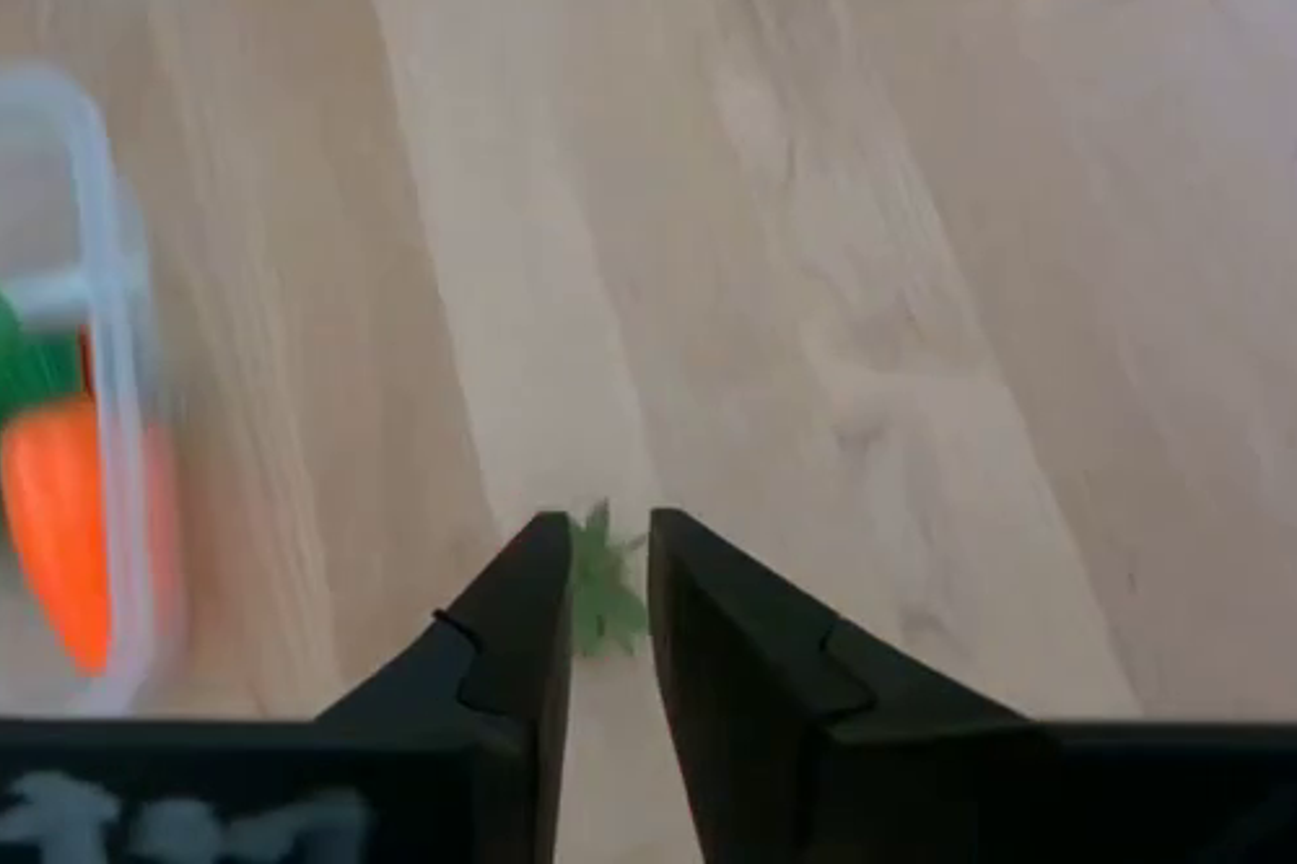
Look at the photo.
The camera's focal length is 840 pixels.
<question>Guess the length of the carrot @ (50, 437). Answer in a sentence.</question>
<answer>It measures roughly 0.061 metres.</answer>
